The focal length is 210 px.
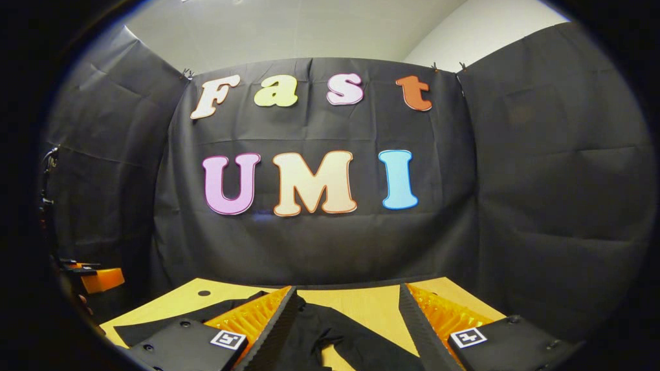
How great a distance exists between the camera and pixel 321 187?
89.8 centimetres

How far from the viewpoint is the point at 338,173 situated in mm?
913

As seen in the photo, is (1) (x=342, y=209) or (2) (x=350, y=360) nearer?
(2) (x=350, y=360)

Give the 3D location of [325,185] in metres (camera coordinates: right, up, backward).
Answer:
(-0.020, 0.001, -0.901)

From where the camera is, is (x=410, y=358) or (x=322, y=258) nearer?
(x=410, y=358)

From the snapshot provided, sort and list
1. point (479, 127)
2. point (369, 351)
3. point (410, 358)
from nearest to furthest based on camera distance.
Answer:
1. point (410, 358)
2. point (369, 351)
3. point (479, 127)

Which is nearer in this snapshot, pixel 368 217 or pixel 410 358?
pixel 410 358

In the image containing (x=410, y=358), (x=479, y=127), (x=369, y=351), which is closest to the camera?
(x=410, y=358)

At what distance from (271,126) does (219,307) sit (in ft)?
2.885

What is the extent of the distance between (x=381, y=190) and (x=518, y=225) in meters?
0.644

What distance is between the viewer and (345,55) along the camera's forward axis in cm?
200.0

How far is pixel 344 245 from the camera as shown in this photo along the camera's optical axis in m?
0.856

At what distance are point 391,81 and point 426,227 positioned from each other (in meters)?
0.874

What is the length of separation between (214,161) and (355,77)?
863 mm

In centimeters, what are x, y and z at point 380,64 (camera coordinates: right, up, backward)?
(27.4, 80.8, -103.5)

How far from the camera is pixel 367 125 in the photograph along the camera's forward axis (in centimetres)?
96.3

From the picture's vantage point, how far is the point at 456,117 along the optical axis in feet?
3.073

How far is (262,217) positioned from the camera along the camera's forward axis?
2.857ft

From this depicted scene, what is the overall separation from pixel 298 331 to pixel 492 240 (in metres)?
0.936

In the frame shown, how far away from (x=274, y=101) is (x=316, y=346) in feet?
3.720

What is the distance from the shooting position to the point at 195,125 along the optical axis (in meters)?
0.905

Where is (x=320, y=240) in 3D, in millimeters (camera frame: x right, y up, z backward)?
(-40, -257, -858)

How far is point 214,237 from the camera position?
84.7 centimetres
